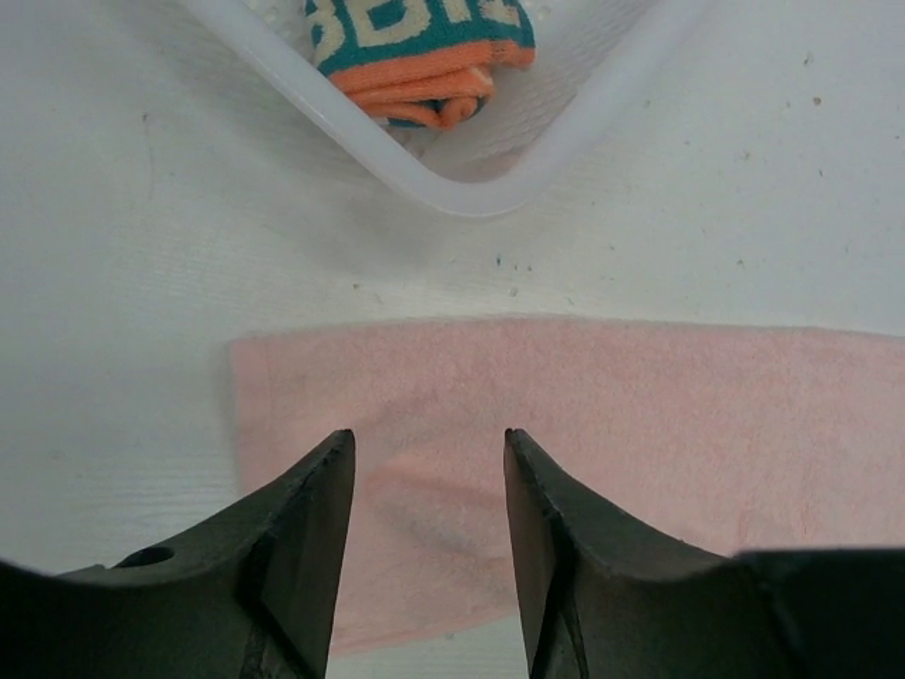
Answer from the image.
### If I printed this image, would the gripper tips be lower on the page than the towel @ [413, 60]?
yep

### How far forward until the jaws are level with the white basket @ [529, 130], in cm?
13 centimetres

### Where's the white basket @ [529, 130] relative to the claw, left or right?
right

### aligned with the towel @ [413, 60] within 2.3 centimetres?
nope

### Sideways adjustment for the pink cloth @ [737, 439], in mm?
right 179 millimetres

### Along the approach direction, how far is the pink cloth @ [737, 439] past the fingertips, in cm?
10 centimetres

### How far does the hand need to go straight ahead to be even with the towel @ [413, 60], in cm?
16 centimetres

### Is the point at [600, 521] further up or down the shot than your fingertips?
down

